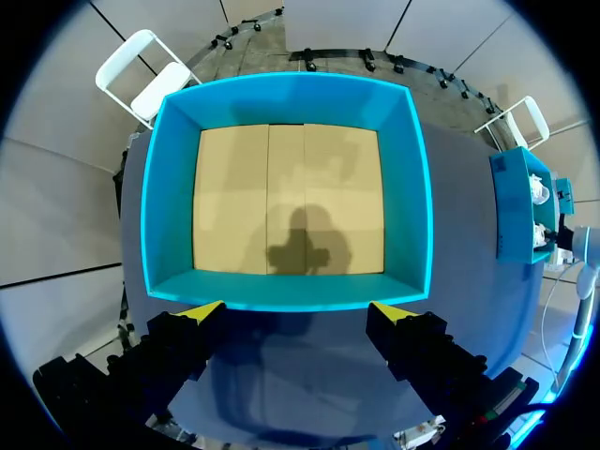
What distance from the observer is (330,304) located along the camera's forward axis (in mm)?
206

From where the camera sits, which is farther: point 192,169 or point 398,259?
point 192,169

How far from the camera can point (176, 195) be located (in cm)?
28.2

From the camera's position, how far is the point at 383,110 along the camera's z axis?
0.870ft

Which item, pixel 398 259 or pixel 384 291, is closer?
pixel 384 291

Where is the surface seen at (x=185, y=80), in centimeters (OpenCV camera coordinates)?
(-61.5, -81.8, 71.7)

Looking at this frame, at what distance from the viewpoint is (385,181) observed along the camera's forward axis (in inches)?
12.79

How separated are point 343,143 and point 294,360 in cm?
43.7

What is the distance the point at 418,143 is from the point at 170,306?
532 mm

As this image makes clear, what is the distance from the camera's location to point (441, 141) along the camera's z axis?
0.346 m

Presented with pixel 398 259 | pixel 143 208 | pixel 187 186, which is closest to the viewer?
pixel 143 208

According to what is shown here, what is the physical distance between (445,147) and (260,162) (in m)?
0.428

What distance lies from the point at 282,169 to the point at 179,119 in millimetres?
208

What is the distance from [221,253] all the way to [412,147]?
353 millimetres

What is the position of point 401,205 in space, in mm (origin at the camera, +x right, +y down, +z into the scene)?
(160, -37, 274)

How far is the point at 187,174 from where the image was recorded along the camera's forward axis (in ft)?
1.030

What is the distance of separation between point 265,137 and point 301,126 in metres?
0.071

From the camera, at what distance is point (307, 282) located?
0.959 feet

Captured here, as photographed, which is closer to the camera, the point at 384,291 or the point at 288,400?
the point at 384,291

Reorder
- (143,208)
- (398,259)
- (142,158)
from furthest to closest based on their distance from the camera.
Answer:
(142,158) > (398,259) > (143,208)

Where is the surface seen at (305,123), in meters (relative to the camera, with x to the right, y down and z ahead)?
(0.014, -0.201, 0.336)

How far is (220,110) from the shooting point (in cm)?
27.3

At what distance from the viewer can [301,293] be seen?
0.798 ft
